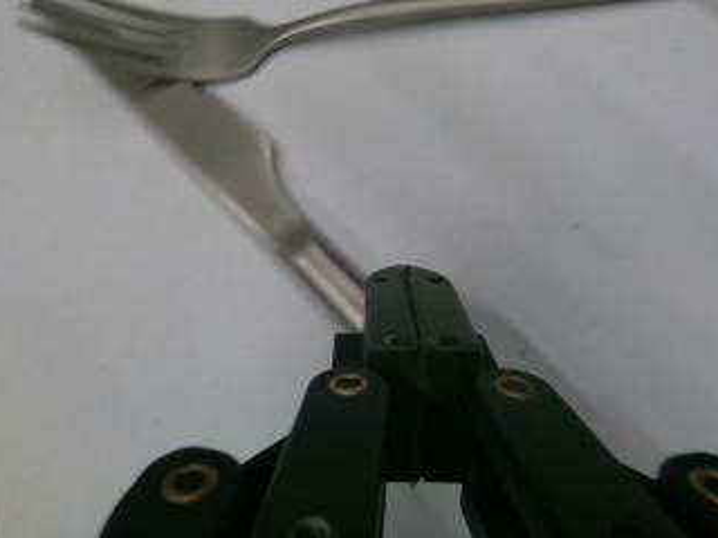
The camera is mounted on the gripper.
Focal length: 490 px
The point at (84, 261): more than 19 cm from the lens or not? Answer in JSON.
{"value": false}
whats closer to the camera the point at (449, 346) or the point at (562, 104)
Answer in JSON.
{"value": "point at (449, 346)"}
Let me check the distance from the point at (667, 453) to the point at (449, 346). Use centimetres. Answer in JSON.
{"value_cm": 6.8}
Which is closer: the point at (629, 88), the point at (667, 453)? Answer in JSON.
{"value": "point at (667, 453)"}
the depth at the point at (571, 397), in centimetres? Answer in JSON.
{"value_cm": 11.0}
